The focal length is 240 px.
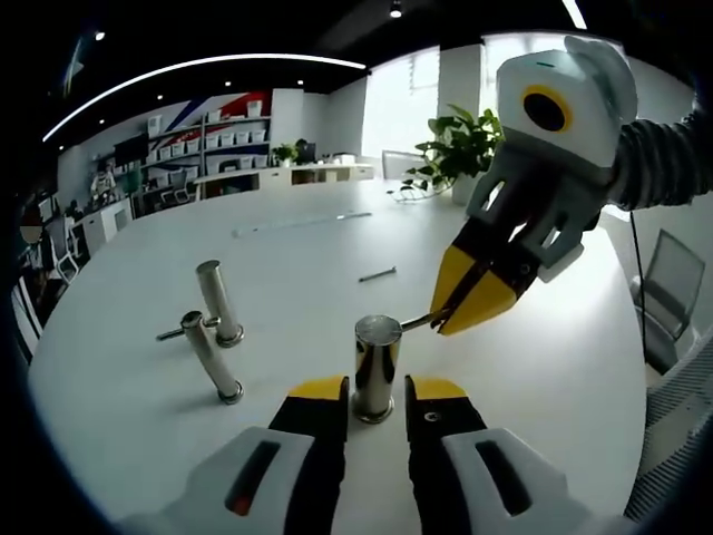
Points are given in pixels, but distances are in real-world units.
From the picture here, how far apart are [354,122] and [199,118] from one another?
3388mm

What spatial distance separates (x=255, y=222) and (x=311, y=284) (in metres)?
0.292

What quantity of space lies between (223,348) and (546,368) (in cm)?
26.3

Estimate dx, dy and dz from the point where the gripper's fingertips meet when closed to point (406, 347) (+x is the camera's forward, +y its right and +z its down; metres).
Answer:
(0.058, 0.023, -0.002)

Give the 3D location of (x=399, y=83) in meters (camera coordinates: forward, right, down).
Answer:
(2.869, 0.445, -3.038)

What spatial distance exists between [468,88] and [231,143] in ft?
13.983

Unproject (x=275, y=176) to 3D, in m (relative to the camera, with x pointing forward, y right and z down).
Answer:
(2.465, -1.131, -1.135)

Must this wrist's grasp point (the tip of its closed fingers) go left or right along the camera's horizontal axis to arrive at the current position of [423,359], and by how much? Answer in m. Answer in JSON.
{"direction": "right", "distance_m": 0.035}

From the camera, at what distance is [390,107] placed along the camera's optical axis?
318.8cm

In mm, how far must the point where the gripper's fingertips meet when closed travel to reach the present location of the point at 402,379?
38

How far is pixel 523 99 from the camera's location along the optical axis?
0.073 meters

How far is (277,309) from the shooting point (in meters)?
0.204

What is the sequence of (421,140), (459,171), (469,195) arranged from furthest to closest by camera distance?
(421,140) > (469,195) > (459,171)

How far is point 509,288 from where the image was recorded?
0.107 metres

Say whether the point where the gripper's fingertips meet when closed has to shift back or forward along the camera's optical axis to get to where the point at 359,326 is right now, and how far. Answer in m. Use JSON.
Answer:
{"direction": "back", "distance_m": 0.018}

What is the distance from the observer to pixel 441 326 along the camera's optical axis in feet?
0.427

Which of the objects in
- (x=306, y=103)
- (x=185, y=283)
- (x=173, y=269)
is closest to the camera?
(x=185, y=283)

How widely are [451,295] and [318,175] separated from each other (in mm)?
3750

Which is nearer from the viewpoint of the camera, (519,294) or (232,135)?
(519,294)

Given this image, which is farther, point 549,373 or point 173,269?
point 173,269

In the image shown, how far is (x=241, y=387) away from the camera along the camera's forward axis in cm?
12.3

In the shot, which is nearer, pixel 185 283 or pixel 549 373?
pixel 549 373

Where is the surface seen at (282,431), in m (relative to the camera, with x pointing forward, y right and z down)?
(0.058, -0.028, 0.050)

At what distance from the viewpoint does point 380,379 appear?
3.91 inches

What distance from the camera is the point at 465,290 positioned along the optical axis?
13.0 cm

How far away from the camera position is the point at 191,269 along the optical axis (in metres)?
0.256

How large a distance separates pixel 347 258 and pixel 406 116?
3614 mm
